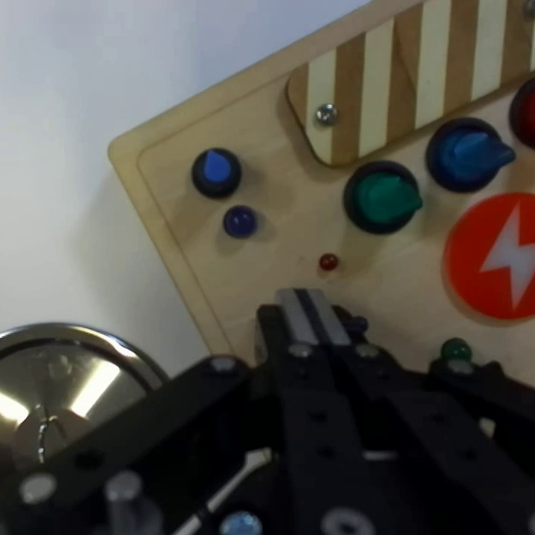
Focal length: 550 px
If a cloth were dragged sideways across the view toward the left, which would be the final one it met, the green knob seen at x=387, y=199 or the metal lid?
The metal lid
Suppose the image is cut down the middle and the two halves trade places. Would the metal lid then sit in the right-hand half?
Yes
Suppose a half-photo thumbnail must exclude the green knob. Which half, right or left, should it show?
Left
